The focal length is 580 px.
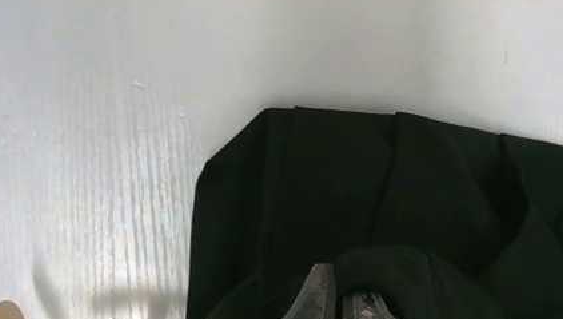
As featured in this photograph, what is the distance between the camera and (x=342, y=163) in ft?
0.918

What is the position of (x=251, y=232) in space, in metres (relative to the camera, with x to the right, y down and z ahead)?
(-0.014, 0.036, 0.281)

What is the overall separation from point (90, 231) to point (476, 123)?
0.202m

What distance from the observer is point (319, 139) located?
0.281 meters

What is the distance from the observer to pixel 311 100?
29.1 centimetres

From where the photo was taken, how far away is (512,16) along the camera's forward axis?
0.295 m

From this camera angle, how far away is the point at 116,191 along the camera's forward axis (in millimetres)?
287

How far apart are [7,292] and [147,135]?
0.101m

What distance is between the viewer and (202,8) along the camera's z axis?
28.4cm

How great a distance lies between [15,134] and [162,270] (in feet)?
0.301

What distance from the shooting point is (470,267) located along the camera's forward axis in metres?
0.284

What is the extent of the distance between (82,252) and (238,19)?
0.135 m

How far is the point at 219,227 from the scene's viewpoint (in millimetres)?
283

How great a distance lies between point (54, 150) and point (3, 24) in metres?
0.059

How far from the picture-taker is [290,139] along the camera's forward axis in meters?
0.280

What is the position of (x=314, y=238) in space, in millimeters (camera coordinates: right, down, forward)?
(16, 38, 278)

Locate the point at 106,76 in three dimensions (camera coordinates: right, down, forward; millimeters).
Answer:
(-81, -38, 283)

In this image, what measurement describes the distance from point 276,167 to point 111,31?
0.323ft
